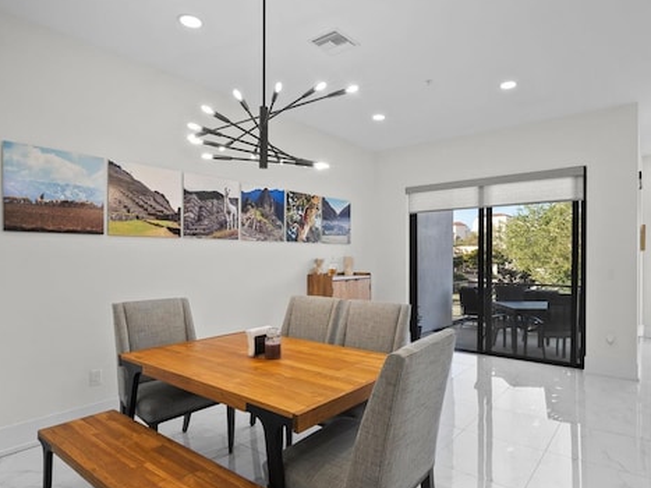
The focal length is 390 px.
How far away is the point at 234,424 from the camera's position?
2878 millimetres

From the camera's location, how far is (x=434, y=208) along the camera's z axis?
5417mm

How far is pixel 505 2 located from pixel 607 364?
375 cm

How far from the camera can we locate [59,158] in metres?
3.08

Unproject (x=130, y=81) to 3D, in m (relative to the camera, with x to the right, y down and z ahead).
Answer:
(-1.60, -1.35, 3.48)

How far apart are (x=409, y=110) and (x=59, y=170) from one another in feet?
10.7

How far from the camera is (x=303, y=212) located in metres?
4.87

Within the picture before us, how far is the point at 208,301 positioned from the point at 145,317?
1.12 m

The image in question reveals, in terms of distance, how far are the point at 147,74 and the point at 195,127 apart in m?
1.44

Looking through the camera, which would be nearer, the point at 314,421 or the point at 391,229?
the point at 314,421

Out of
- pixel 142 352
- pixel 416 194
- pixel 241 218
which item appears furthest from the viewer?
pixel 416 194

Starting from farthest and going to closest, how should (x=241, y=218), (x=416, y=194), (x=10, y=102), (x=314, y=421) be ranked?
(x=416, y=194), (x=241, y=218), (x=10, y=102), (x=314, y=421)

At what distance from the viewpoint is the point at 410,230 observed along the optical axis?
18.6 feet

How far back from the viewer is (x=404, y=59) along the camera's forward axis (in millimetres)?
3231

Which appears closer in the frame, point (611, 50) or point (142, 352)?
point (142, 352)

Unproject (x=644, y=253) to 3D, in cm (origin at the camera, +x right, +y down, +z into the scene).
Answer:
(514, 14, 583)

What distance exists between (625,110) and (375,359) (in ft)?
12.9

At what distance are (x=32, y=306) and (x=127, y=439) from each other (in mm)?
1570

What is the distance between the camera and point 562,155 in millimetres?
4334

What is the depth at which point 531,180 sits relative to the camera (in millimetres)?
4559

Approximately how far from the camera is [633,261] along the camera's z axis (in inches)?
150

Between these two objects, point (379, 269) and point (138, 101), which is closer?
point (138, 101)

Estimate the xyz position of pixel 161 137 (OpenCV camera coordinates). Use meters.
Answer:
(-1.43, -0.94, 3.65)
